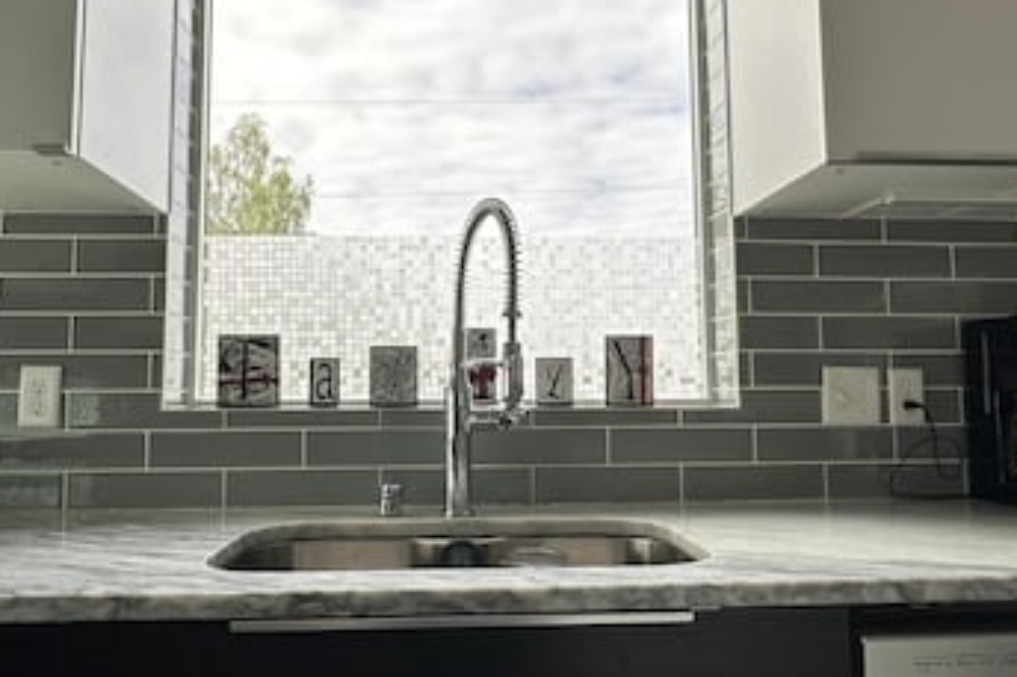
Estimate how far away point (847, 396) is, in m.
1.680
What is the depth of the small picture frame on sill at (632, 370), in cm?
167.5
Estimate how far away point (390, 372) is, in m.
1.643
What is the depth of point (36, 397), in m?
1.566
